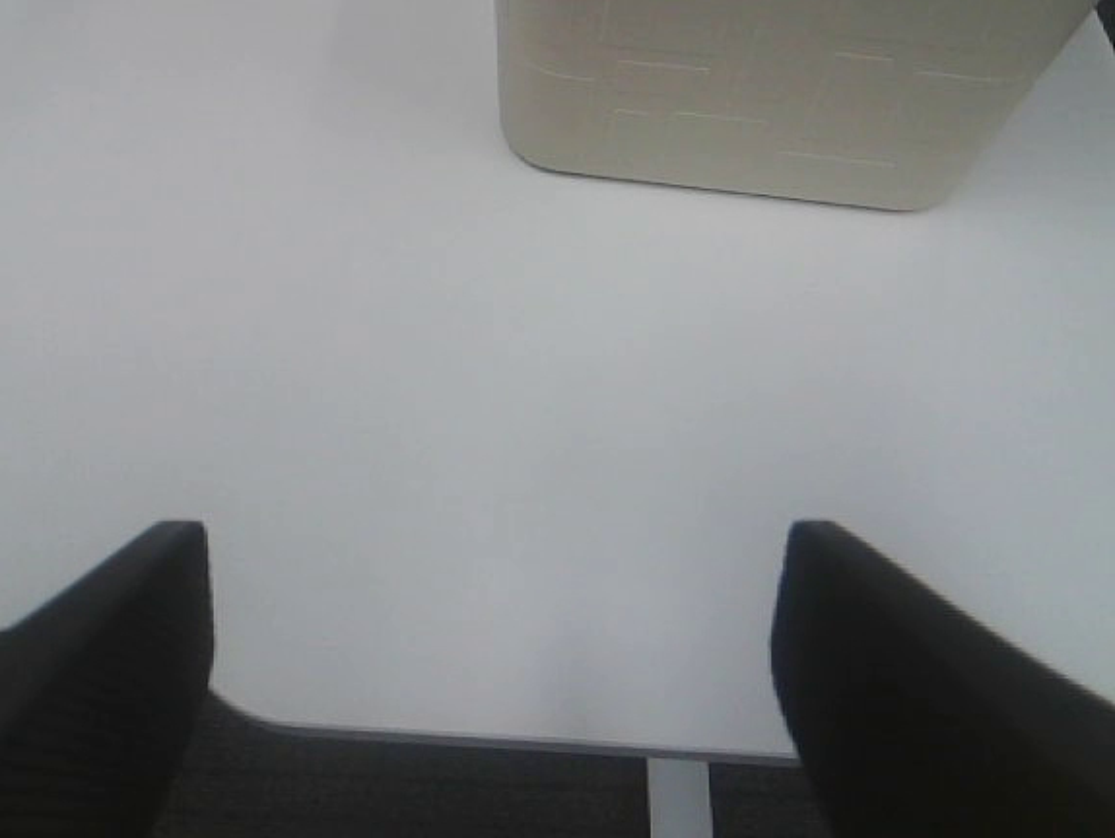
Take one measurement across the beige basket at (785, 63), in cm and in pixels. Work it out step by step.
Real span ≈ 17.4 cm
Edge pixels: (498, 58), (1055, 58)
Apparent span = 1055 − 498 = 557 px
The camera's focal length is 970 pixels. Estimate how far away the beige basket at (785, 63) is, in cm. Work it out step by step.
Distance = focal length × real span ÷ apparent span = 970 × 17.4 ÷ 557 = 30.3 cm
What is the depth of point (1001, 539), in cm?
29.4
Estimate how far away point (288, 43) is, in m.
0.43
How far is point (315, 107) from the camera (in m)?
0.40
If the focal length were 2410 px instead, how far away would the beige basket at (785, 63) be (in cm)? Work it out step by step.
Distance = focal length × real span ÷ apparent span = 2410 × 17.4 ÷ 557 = 75.3 cm
